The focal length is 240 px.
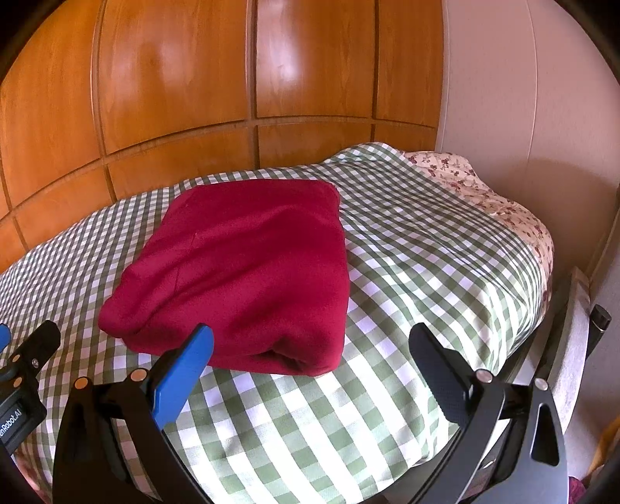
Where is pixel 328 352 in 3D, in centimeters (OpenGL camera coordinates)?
(1.2, -5.6, -13.7)

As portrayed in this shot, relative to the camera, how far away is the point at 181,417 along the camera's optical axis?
0.136m

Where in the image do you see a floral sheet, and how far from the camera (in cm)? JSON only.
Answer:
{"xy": [504, 202], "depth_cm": 47.9}

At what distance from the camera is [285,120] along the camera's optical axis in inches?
21.67

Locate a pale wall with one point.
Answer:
(523, 97)

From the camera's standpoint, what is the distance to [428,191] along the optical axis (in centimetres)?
49.7

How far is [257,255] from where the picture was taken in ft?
0.607

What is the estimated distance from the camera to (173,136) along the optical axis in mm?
441

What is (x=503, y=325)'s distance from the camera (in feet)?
0.680

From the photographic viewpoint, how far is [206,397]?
149 millimetres

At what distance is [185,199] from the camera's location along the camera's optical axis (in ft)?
0.867

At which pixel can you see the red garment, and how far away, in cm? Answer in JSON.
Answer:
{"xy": [248, 271], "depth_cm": 16.7}

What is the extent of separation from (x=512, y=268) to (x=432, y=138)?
0.756 meters

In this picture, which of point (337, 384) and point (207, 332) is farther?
point (337, 384)

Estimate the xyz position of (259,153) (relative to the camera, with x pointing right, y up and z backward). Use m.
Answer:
(-0.127, 0.279, -0.573)

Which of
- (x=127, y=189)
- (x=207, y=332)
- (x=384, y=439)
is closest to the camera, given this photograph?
(x=207, y=332)

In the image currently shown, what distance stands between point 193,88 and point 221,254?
0.481 meters

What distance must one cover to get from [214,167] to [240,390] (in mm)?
539

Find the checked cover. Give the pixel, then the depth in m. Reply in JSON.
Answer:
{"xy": [426, 271], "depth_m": 0.265}

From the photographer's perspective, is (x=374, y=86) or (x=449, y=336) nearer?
(x=449, y=336)

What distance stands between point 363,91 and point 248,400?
77.6cm
